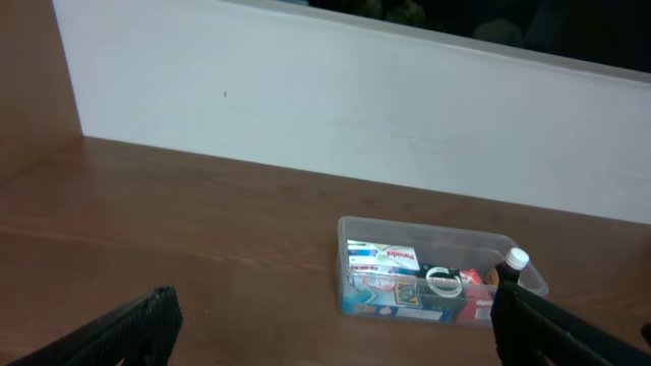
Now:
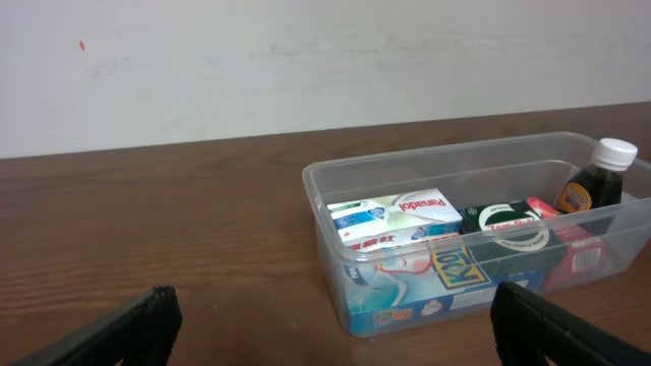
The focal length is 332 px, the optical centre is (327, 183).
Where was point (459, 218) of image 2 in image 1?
[417, 268]
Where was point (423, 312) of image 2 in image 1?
[381, 311]
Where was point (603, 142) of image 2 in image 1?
[512, 251]
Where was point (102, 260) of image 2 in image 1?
[216, 234]
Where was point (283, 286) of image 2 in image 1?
[311, 277]
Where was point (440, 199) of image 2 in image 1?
[412, 255]
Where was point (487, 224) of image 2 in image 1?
[430, 276]
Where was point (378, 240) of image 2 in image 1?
[369, 267]
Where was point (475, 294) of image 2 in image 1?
[410, 310]
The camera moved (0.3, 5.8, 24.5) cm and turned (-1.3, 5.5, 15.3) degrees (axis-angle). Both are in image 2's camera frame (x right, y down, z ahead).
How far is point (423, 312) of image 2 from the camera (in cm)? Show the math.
In image 1: (381, 311)
Lens distortion: small
With the camera's turn undone = (381, 311) rotated by (1.3, -5.5, -15.3) degrees = (379, 287)
Shift in x = 379 - 423 = -44 px
Pixels from centre = 379 - 327 = 52 px
Depth = (focal length * move right - pixels from centre * move ahead) / shift = (332 * 0.3 - 52 * 24.5) / (-44) = (99.6 - 1274) / (-44) = -1174.4 / (-44) = 26.7 cm
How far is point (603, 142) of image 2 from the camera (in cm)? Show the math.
In image 1: (512, 251)
Lens distortion: small
With the camera's turn undone = (512, 251) rotated by (1.3, -5.5, -15.3) degrees = (482, 196)
Shift in x = 482 - 603 = -121 px
Pixels from centre = 482 - 327 = 155 px
Depth = (focal length * move right - pixels from centre * move ahead) / shift = (332 * 0.3 - 155 * 24.5) / (-121) = (99.6 - 3797.5) / (-121) = -3697.9 / (-121) = 30.6 cm
